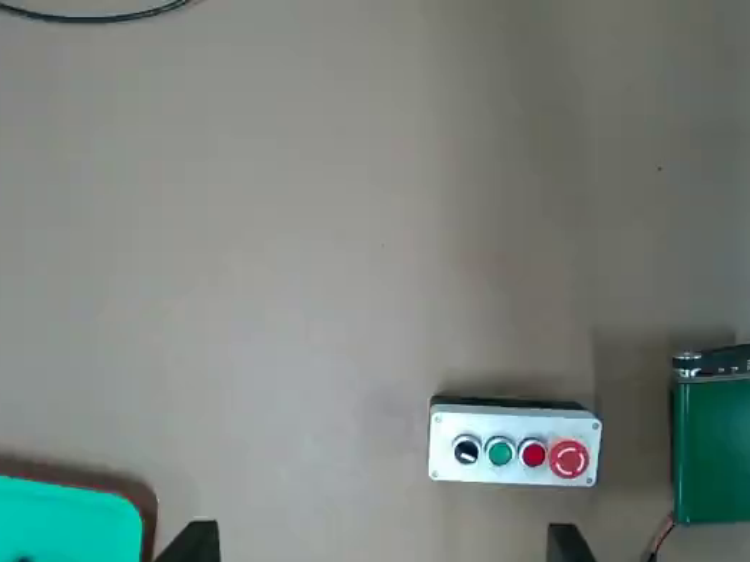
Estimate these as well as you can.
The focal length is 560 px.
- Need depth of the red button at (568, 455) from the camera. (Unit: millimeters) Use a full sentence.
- The red button at (568, 455) has a depth from the camera of 538 millimeters.
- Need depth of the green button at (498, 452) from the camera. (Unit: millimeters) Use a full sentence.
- The green button at (498, 452) has a depth from the camera of 546 millimeters.
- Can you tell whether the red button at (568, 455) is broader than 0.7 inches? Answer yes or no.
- yes
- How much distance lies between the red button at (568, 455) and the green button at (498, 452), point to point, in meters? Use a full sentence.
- The Euclidean distance from the red button at (568, 455) to the green button at (498, 452) measures 0.067 meters.
